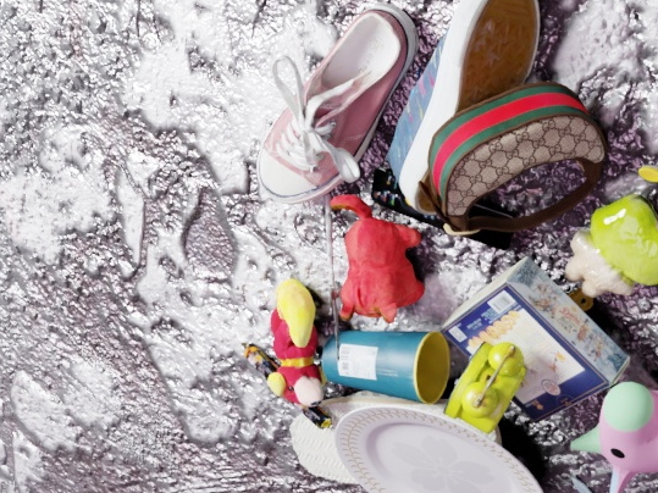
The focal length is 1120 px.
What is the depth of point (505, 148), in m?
0.97
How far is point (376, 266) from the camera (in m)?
1.07
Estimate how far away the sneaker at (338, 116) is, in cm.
104.9
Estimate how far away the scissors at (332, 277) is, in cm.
114.2
